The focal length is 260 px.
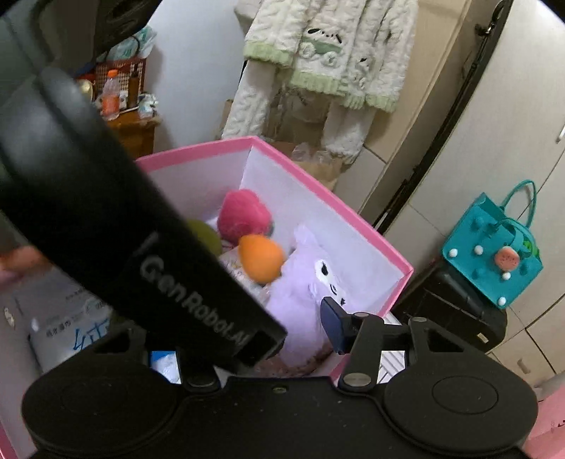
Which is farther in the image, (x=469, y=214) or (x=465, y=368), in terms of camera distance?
(x=469, y=214)

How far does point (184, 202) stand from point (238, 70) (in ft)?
3.827

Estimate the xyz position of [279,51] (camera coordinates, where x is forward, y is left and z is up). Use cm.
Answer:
(50.4, -0.2, 46.0)

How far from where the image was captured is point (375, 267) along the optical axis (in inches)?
8.17

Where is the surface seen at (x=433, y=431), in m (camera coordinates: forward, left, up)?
(0.035, -0.030, -0.037)

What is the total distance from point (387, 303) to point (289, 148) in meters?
0.921

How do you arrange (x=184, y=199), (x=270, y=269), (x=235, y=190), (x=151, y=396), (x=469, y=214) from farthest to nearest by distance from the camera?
(x=469, y=214) → (x=235, y=190) → (x=184, y=199) → (x=270, y=269) → (x=151, y=396)

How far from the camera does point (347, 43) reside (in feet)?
1.802

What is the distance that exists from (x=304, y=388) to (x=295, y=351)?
4.50 inches

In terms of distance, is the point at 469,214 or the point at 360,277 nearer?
the point at 360,277

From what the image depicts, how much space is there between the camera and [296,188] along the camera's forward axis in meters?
0.237

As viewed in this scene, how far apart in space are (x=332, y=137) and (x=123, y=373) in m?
1.039

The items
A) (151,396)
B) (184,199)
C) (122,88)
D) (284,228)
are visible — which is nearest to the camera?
(151,396)

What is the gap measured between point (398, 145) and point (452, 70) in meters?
0.402

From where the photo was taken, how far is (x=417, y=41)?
0.627m

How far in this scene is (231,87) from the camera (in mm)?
1129

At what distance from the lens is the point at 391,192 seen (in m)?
1.095

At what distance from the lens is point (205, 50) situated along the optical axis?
90.3 centimetres

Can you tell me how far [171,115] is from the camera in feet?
3.530

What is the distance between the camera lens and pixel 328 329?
13.7cm

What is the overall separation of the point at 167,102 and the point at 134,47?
14.58 inches

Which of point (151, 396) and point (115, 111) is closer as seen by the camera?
point (151, 396)

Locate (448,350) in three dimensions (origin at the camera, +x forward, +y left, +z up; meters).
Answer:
(0.073, -0.059, -0.037)
